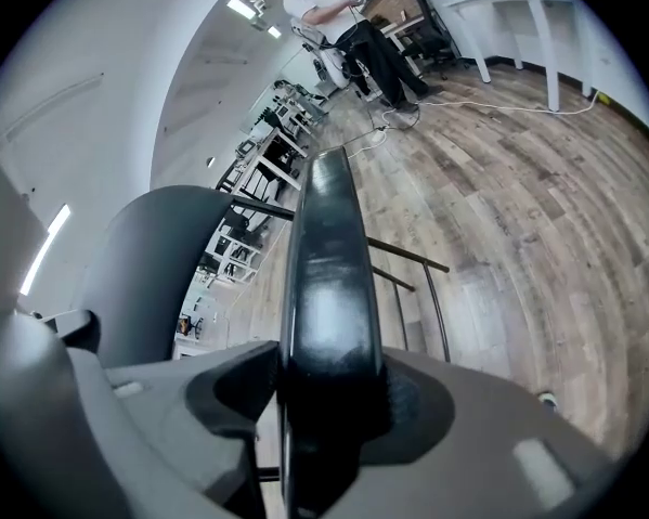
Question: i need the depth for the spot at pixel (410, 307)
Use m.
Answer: It's roughly 0.680 m from the lens.

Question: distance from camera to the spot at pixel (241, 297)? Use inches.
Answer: Close to 89.6 in.

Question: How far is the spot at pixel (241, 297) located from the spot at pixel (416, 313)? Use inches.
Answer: Best guess: 93.0 in.

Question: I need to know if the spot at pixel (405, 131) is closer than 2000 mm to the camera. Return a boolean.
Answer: true

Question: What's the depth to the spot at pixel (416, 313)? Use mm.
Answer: 648 mm.

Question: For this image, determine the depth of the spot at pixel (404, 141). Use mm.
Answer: Estimated at 1114 mm.

